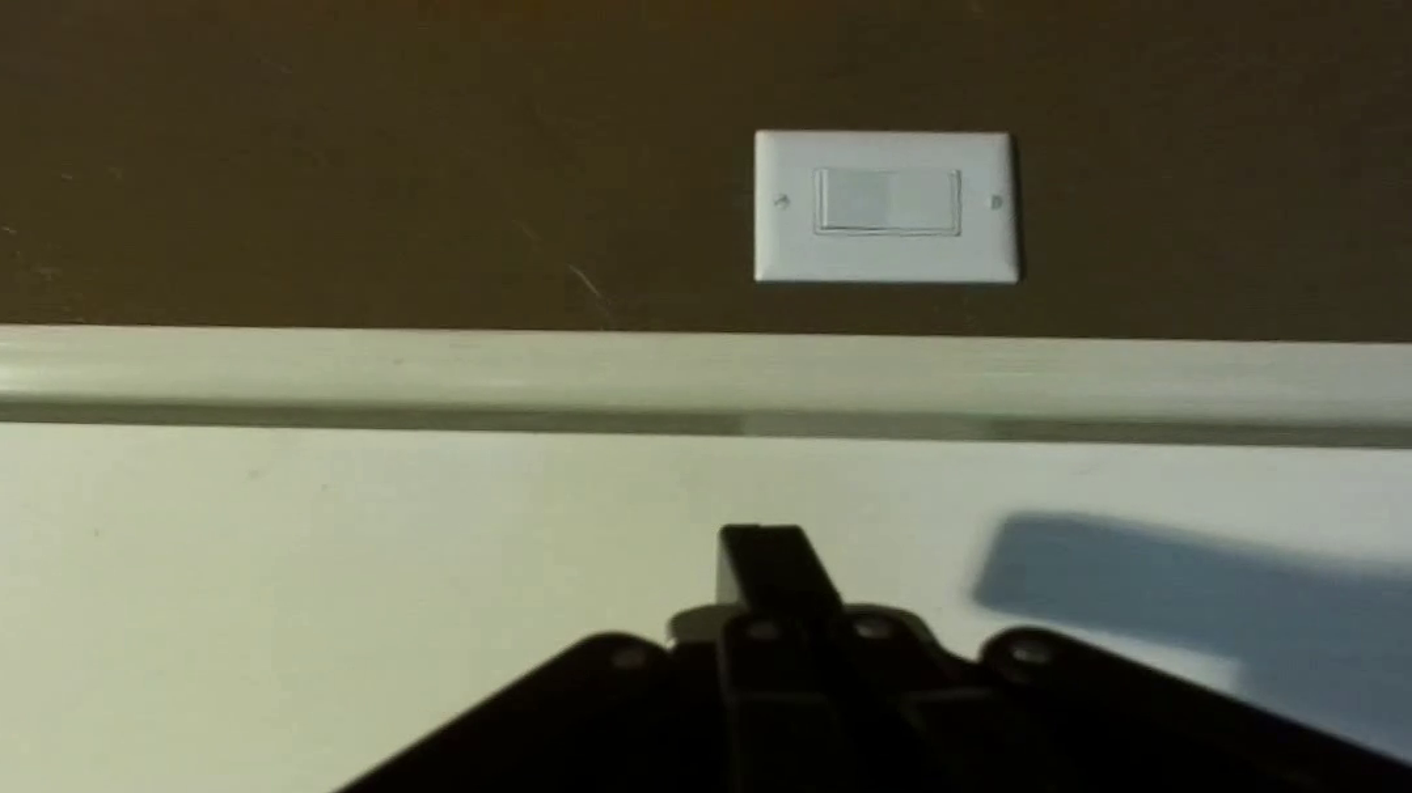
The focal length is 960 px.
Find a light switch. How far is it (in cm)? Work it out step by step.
Location: (888, 206)
Edges: (754, 205), (1015, 208)
Apparent size = sqrt((1015 - 754)^2 + (208 - 205)^2) = 261 px
Physical size: about 12.4 cm
Distance from the camera = focal length * physical size / apparent size = 960 * 12.4 / 261 = 45.6 cm
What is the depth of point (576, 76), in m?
0.47
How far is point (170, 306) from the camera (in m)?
0.46
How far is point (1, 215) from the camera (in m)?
0.47
